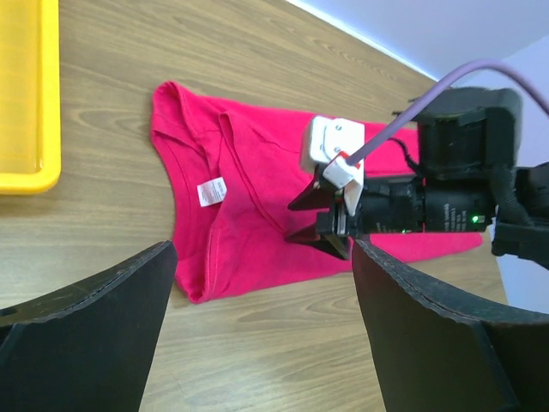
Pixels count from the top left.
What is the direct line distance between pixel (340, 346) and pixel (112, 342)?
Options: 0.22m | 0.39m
0.39m
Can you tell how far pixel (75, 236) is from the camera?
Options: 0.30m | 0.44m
0.30m
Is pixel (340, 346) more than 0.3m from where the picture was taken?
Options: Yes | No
Yes
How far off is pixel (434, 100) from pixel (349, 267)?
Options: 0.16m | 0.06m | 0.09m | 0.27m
0.27m
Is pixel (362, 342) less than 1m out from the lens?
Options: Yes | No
Yes
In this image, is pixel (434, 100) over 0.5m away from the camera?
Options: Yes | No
No
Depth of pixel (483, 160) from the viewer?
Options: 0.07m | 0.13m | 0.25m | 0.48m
0.25m
